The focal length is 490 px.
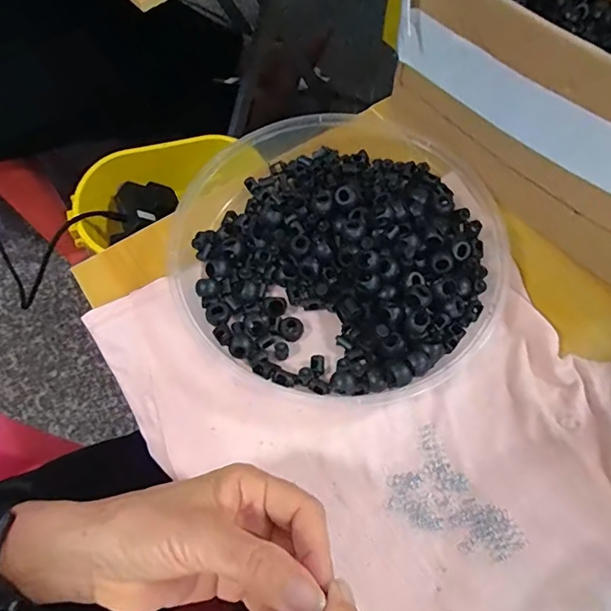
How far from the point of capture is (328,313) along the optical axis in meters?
0.359

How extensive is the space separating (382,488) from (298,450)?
5.7 cm

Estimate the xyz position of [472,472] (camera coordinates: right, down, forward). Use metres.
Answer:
(0.105, 0.106, 0.308)

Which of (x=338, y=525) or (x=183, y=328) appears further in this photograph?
(x=183, y=328)

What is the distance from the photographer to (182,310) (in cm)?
35.6

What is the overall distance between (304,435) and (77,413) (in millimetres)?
667

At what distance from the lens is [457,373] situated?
0.335 meters

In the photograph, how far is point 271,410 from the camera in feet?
1.069

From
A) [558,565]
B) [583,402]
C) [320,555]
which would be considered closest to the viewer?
[320,555]

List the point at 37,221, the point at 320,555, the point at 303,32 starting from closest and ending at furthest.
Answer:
1. the point at 320,555
2. the point at 37,221
3. the point at 303,32

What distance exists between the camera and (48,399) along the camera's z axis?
33.52 inches

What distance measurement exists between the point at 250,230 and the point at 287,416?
5.75 inches

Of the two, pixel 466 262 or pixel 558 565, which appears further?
pixel 466 262

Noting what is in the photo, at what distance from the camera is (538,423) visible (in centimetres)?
32.1

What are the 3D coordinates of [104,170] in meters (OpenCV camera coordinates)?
(-0.248, -0.167, 0.602)

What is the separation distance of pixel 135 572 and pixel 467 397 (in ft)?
0.731

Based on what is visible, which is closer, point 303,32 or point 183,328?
point 183,328

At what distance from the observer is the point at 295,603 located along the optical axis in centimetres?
20.0

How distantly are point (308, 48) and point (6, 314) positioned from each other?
85.3cm

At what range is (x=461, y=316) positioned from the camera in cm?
33.2

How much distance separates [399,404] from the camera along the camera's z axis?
325 millimetres

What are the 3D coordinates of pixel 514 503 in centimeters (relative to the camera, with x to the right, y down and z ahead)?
(12.9, 12.2, 30.0)
